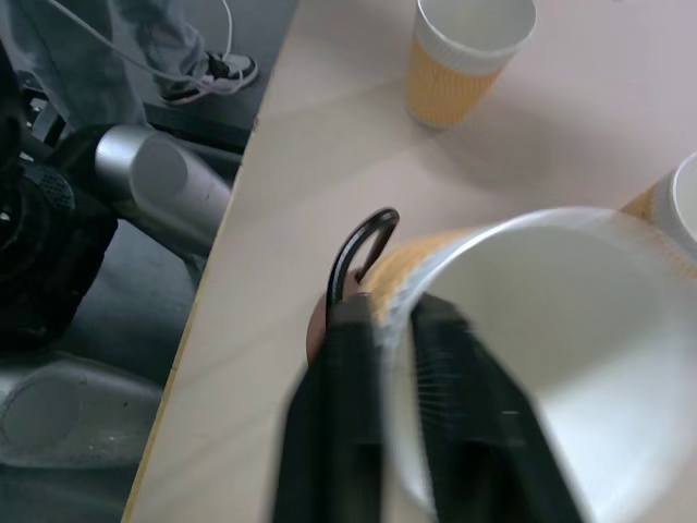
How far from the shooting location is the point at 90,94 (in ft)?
2.616

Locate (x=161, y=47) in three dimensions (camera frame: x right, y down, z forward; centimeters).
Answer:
(-38.7, -45.5, 90.5)

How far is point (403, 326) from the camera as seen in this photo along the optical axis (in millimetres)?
83

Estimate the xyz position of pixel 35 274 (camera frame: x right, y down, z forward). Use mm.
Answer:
(-244, 10, 336)

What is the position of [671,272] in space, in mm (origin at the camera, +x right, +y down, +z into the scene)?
(78, 3, 102)

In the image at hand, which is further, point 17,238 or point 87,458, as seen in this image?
point 87,458

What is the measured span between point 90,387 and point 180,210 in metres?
0.189

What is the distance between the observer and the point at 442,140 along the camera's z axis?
0.319 metres

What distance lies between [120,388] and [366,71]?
36.9 cm

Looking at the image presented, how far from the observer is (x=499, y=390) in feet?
0.220

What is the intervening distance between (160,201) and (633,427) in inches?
16.52

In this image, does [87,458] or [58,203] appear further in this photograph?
[87,458]

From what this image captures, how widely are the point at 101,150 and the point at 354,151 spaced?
24.5 cm

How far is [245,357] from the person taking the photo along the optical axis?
26.5cm

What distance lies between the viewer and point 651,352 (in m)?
0.108

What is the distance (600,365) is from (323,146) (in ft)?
0.774

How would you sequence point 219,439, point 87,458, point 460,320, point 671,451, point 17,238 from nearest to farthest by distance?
point 460,320 → point 671,451 → point 219,439 → point 17,238 → point 87,458

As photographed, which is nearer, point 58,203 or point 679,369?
point 679,369

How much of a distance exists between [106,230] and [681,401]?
421 mm

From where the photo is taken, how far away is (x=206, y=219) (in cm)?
48.2

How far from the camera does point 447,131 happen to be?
321mm

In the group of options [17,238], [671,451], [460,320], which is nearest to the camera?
[460,320]

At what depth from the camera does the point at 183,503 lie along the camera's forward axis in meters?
0.243
